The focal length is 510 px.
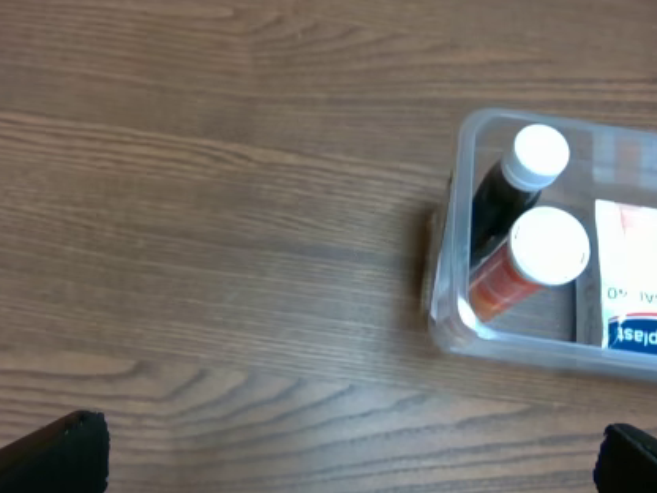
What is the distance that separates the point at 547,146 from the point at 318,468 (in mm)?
224

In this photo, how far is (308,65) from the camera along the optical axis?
40.4cm

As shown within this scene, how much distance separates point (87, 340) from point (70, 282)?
0.134 ft

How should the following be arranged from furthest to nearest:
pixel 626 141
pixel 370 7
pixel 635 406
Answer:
pixel 370 7
pixel 635 406
pixel 626 141

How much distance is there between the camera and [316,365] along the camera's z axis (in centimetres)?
32.6

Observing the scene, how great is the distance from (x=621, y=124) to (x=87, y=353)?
42.9cm

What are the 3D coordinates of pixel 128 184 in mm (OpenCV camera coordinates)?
(-137, -43, 361)

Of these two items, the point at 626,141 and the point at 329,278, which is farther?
the point at 329,278

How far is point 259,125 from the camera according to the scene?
1.256ft

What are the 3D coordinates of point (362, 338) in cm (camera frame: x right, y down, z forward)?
(2.2, 6.0, 33.4)

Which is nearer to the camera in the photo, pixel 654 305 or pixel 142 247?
pixel 654 305

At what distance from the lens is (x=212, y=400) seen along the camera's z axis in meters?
0.315

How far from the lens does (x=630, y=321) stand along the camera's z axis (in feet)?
0.980

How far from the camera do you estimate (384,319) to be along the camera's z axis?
1.112 ft

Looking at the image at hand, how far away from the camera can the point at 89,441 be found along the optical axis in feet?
0.296

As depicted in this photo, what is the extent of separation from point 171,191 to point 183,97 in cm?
7.7

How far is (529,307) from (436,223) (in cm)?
8.7

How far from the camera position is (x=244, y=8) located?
419mm

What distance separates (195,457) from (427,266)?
192 millimetres

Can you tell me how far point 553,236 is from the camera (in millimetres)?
213

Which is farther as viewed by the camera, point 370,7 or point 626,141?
point 370,7

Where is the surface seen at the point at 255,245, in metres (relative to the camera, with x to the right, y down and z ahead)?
(-0.049, 0.000, 0.351)

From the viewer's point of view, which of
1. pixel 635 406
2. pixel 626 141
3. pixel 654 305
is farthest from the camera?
pixel 635 406
